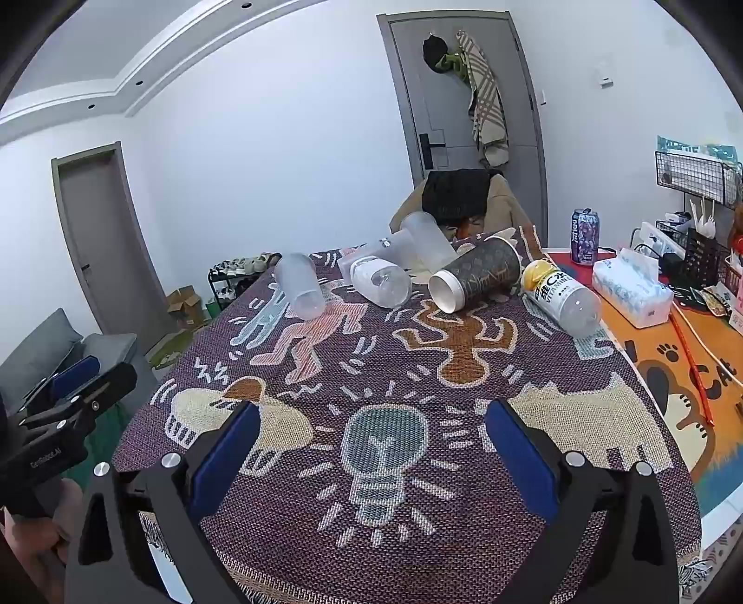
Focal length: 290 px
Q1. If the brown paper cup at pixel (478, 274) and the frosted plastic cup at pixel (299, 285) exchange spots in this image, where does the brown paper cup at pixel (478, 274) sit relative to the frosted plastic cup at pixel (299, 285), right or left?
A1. left

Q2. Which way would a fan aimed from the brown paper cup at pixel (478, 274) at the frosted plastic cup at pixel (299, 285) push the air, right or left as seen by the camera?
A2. left

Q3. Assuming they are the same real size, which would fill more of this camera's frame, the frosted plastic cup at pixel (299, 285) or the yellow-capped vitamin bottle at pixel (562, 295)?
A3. the yellow-capped vitamin bottle

